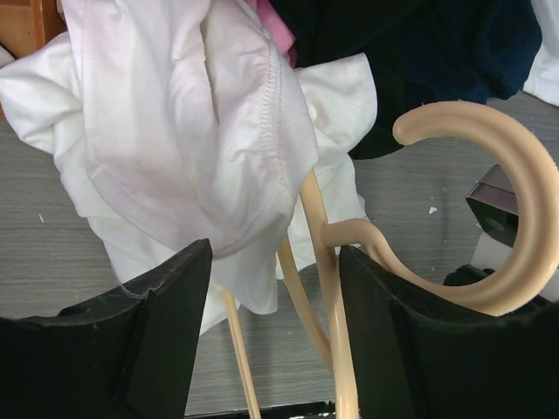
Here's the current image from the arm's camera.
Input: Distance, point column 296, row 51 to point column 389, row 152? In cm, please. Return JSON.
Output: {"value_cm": 13.0}
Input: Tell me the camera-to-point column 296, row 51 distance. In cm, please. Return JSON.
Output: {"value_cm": 30.5}
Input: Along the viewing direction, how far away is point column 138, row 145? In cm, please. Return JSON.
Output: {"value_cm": 18.8}
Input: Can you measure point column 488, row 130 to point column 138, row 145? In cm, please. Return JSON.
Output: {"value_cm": 16.7}
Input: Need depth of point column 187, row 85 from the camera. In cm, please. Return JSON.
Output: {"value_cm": 17.0}
